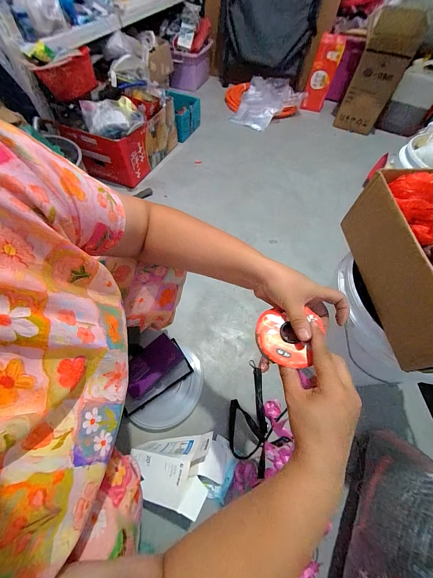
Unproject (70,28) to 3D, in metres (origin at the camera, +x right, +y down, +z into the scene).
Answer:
(-0.673, -1.194, 1.009)

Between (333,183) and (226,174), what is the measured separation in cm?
58.0

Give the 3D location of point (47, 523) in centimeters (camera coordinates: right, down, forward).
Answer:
(-12.6, 17.5, 16.4)

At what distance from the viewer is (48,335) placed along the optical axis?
0.184m

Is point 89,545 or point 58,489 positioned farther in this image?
point 89,545

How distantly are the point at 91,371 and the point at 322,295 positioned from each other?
0.965 ft

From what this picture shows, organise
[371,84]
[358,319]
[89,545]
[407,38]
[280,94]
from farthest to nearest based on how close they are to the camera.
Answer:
[280,94], [371,84], [407,38], [358,319], [89,545]

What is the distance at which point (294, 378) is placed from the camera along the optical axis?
25.8 cm

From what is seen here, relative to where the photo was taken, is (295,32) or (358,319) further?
(295,32)

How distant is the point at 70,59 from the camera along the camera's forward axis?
32.84 inches

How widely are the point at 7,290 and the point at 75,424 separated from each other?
0.453 ft

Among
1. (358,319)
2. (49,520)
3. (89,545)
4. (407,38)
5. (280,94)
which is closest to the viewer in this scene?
(49,520)

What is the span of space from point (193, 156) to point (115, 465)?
1.428m

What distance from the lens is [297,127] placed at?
149.8cm

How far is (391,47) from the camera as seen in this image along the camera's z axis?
118.7 cm

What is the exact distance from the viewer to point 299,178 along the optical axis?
4.053ft

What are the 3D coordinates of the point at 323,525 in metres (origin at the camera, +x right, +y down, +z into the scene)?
(0.094, 0.209, 0.194)

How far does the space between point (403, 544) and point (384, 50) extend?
6.660ft

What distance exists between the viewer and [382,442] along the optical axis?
55.3 centimetres

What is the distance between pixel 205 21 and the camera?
5.117 ft

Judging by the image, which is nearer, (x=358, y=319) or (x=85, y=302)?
(x=85, y=302)

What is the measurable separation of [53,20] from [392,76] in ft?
5.770

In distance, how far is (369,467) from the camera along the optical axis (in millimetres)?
519
